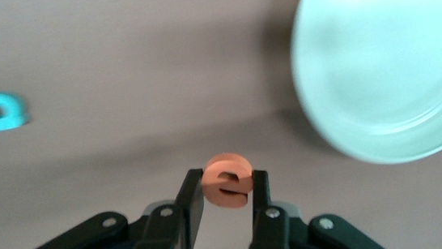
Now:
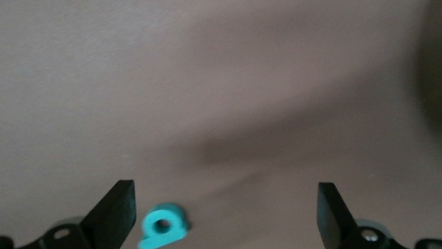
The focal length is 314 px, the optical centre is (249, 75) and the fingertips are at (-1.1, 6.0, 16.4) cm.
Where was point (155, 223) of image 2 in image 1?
out of view
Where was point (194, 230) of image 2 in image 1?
[32, 125]
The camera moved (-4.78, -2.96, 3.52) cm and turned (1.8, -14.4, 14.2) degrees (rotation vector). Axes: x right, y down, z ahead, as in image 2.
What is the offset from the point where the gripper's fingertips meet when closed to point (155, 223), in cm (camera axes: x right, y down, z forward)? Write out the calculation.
Same point in image 1: out of view, so can't triangulate
Estimated depth ≈ 20.0 cm
Right of the camera = (x - centre x) * depth / focal length = (155 - 249) * 20.0 / 314 = -6.0 cm
Down from the camera = (y - centre y) * depth / focal length = (223 - 75) * 20.0 / 314 = 9.4 cm
Offset = (right, down, depth) - fingertips = (-6.0, 9.4, 20.0) - (-1.1, 6.0, 16.4) = (-4.9, 3.4, 3.6) cm
If I closed now, would that point be between the fingertips? no
